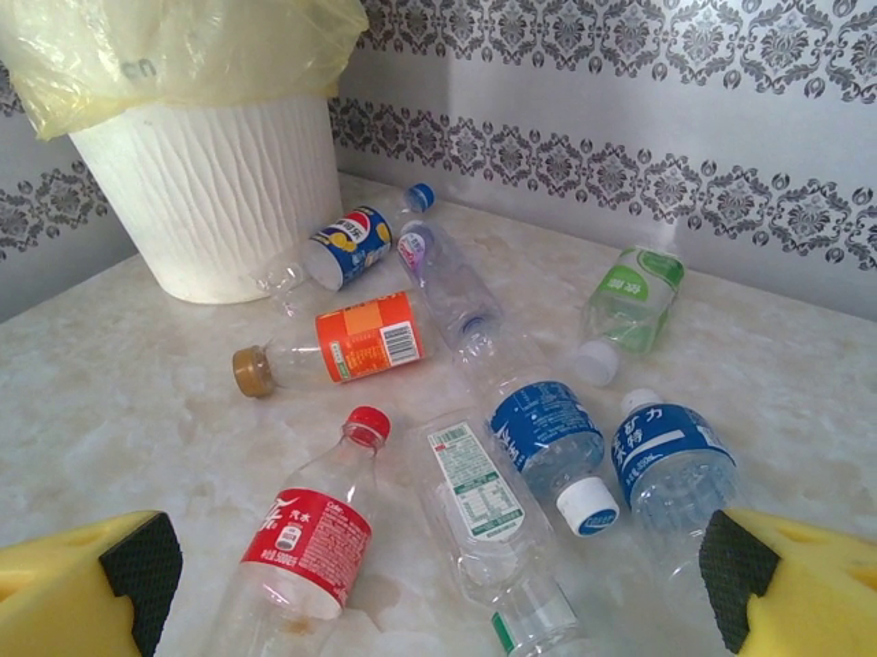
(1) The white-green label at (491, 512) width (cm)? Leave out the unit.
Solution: 3
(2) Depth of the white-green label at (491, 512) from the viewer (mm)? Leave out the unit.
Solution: 289
